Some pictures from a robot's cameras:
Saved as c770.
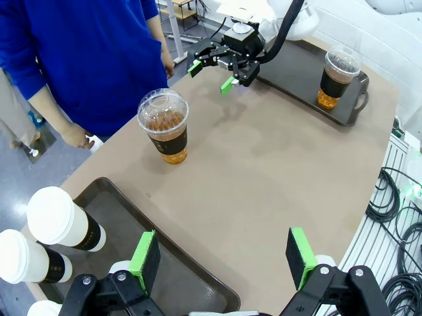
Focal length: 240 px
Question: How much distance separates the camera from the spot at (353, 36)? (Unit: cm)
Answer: 116.8 cm

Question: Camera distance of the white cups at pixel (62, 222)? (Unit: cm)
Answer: 29.0 cm

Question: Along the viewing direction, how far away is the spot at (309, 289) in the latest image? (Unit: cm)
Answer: 8.3 cm

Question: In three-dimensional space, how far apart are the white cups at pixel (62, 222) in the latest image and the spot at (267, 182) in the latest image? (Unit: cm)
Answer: 39.6 cm

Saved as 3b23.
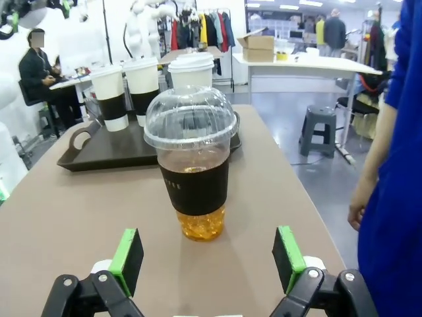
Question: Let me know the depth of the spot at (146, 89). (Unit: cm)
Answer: 54.9 cm

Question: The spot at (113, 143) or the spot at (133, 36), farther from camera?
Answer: the spot at (133, 36)

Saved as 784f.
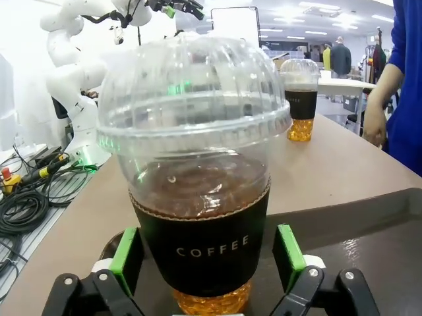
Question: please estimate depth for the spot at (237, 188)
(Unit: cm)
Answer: 9.4 cm

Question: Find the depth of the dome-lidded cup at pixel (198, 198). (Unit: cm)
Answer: 8.9 cm

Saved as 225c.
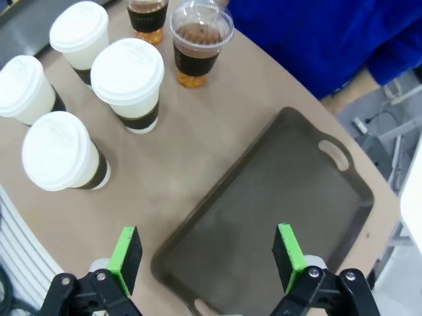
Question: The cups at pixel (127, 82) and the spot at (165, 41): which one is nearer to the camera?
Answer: the cups at pixel (127, 82)

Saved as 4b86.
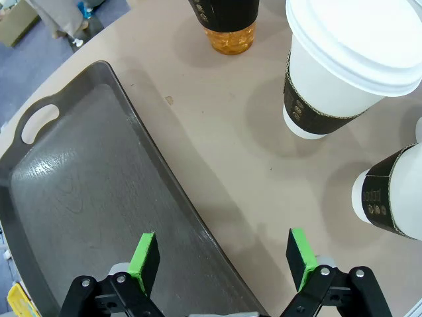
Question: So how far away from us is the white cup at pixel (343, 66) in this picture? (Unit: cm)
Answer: 9.2 cm

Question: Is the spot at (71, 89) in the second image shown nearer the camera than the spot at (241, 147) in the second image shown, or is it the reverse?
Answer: the spot at (241, 147) in the second image shown

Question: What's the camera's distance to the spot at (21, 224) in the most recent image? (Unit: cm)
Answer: 28.5 cm

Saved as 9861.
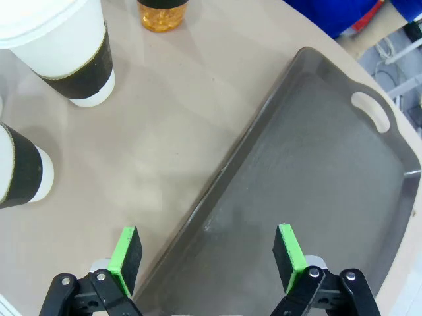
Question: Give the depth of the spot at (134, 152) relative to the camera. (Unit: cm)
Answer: 24.2 cm

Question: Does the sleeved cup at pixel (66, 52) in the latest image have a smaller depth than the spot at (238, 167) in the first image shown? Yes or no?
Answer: yes

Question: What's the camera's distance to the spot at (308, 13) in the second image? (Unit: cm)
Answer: 455.6 cm

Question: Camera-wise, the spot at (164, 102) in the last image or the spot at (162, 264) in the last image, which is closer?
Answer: the spot at (162, 264) in the last image

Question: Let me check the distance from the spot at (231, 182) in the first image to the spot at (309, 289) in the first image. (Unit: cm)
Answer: 41.8 cm

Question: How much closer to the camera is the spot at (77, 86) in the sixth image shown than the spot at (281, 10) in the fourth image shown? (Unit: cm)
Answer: 22.2 cm

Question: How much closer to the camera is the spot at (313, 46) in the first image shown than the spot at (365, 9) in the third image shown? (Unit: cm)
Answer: 323.3 cm

